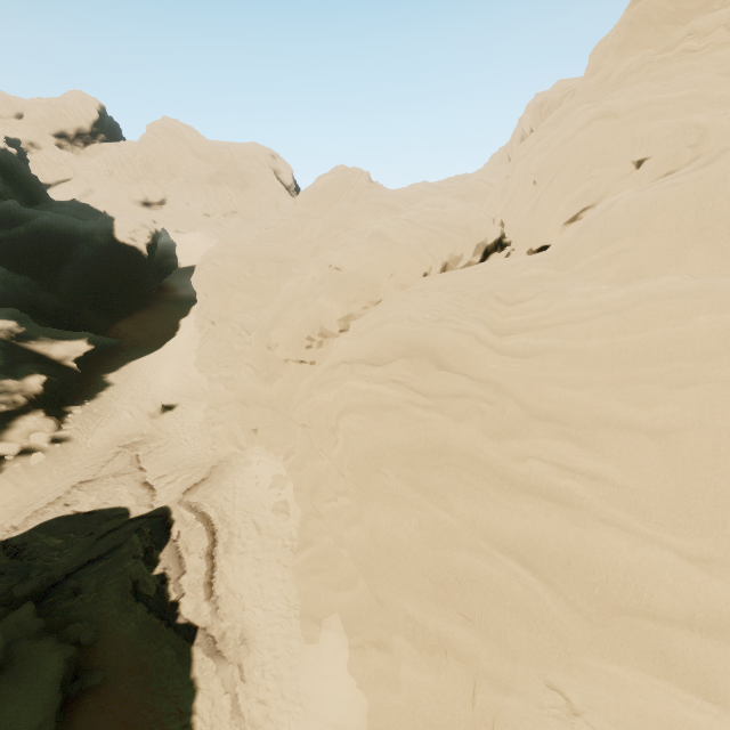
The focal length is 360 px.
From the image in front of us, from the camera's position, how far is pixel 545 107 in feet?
91.8

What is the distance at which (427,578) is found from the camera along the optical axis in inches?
357

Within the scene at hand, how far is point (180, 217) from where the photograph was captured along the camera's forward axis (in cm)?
7869

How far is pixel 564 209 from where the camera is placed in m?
16.2

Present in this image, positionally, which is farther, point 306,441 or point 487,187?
point 487,187

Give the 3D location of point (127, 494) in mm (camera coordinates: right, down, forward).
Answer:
(-12899, 7022, 19797)

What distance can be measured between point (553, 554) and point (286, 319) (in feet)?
53.5

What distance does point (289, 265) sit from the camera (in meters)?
28.5

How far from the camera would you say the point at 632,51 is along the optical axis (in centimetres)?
1961

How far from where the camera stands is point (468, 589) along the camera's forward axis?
802cm

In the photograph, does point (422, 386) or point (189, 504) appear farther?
point (189, 504)

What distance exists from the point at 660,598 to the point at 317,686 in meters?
9.87

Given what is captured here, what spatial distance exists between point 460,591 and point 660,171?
56.8ft

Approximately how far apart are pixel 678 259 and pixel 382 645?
43.7 feet

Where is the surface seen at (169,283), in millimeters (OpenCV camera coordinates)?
(-29041, -12108, 54188)

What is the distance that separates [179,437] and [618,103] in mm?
29879

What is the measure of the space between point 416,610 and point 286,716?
598 centimetres

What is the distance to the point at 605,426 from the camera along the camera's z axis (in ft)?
27.0

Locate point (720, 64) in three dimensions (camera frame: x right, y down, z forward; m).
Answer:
(15.38, -13.01, 15.80)

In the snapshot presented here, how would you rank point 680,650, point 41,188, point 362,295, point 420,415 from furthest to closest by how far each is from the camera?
point 41,188 → point 362,295 → point 420,415 → point 680,650

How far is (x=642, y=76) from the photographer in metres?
18.1

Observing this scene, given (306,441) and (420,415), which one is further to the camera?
(306,441)

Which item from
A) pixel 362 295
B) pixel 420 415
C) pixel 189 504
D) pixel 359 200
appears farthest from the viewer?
pixel 359 200
